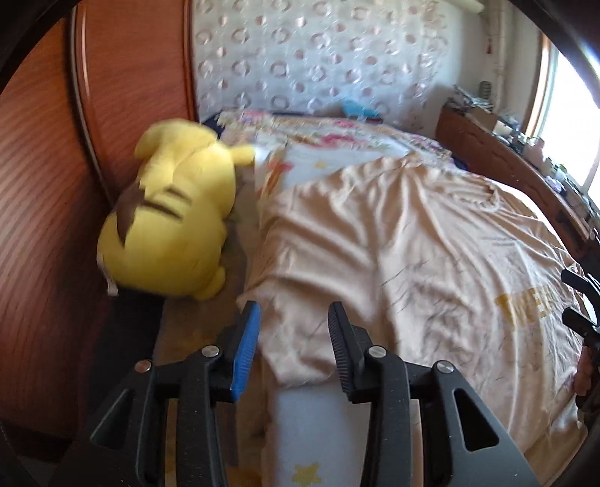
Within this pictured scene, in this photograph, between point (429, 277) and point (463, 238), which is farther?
point (463, 238)

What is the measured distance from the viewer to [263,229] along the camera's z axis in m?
0.238

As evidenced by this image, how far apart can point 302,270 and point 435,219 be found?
6.94 inches

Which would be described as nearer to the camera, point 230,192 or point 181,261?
point 181,261

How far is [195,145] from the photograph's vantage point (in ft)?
1.187

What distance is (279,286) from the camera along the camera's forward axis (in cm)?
17.8

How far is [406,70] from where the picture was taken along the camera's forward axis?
132.0cm

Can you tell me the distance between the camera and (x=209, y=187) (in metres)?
0.435

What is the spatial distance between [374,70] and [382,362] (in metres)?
2.130

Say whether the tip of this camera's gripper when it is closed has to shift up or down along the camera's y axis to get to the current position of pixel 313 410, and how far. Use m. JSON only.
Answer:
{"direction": "down", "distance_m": 0.062}

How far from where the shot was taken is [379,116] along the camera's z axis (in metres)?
1.617

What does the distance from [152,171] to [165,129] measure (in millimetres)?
111

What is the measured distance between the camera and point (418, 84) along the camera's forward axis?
1395mm

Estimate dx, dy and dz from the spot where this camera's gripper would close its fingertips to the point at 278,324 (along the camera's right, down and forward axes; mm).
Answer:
(-11, 16, 27)

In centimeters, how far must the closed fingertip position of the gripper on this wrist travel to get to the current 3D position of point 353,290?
6.5

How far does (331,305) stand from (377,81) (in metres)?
2.107

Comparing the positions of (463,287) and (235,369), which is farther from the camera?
(463,287)

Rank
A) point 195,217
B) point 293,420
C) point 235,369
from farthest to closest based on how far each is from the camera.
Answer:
point 195,217, point 293,420, point 235,369

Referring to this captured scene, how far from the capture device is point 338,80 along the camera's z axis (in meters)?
1.496

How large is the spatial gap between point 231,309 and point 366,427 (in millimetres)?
348

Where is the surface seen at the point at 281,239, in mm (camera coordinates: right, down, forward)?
(-12, -12, 210)

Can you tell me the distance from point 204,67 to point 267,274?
2085 millimetres

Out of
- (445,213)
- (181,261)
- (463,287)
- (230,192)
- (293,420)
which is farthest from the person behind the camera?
(230,192)

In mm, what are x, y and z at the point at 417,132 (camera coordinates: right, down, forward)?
(1160, -1140, 1761)

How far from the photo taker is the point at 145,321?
379 mm

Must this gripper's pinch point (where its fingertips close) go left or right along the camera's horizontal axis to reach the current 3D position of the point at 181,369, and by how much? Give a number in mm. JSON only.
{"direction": "left", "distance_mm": 40}

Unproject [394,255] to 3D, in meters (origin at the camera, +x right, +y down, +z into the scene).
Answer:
(0.092, 0.002, 0.202)
